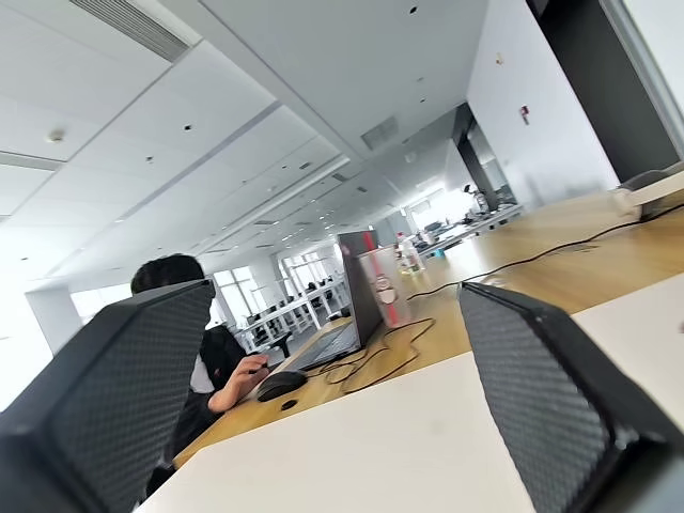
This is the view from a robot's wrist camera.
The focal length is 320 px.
How far into the scene is the surface at (x=644, y=381), counting from the camera, in millimetres? Answer in JSON.
Answer:
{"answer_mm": 223}
Estimate the depth separation of the surface at (x=202, y=299) relative to the surface at (x=117, y=358). I need it in millimetres. Answer in JSON.
Answer:
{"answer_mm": 29}
Tell me how far into the scene the surface at (x=98, y=327) sits, measured from the camera. I need it in millimetres. Answer in JSON.
Answer:
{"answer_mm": 64}
From the viewpoint of this shot, is the surface at (x=470, y=306) under 44 mm away? Answer in JSON.
Answer:
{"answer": false}
How far off is the surface at (x=470, y=306) from the surface at (x=369, y=309), in millimetres? Answer in JSON.
Answer:
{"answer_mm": 614}
Give the depth of the surface at (x=140, y=395) relative to the camera. I need it in millimetres. Answer in JSON.
Answer:
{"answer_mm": 66}
Camera distance of the surface at (x=369, y=309), in millimetres? Answer in JSON.
Answer:
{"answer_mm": 700}
